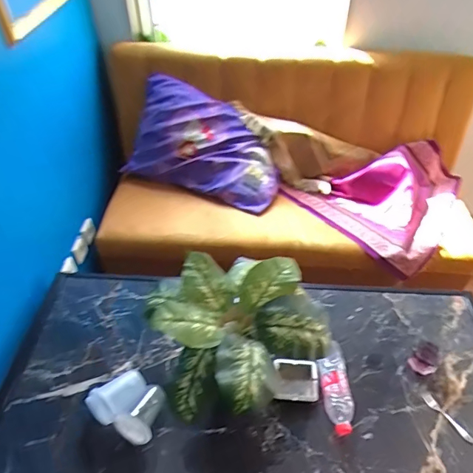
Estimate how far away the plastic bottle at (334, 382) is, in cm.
101.0
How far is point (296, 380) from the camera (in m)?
1.02
